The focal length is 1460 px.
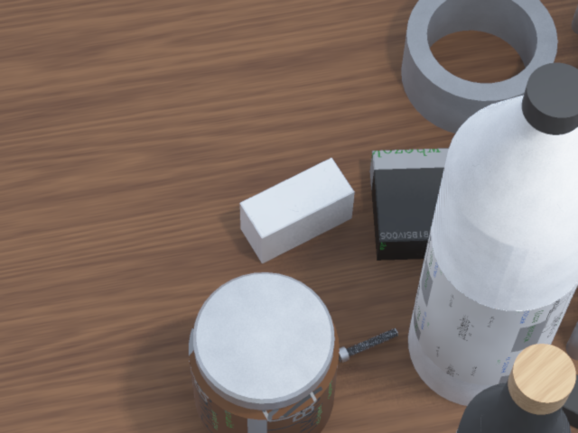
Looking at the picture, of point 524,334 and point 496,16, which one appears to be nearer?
point 524,334

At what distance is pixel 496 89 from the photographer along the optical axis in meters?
0.984

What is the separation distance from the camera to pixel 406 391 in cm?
93.7

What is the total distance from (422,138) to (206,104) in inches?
6.07

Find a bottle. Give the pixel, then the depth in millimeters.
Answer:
(500, 239), 726 millimeters

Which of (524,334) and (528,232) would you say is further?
(524,334)

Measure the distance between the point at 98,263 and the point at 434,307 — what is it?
9.80 inches

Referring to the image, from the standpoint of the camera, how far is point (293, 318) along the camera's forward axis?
2.786ft

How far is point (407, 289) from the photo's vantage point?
969mm

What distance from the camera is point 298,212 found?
95.0 centimetres

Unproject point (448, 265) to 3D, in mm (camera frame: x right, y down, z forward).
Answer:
(86, 27, 790)

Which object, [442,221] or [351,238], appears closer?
[442,221]

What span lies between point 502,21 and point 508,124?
14.05 inches

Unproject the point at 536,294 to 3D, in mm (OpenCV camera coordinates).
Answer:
(131, 42, 776)

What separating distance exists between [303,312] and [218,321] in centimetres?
5.0

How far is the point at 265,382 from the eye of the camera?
83.1 cm

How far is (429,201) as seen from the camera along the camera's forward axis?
965 millimetres

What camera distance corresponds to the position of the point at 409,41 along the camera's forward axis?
3.285 ft
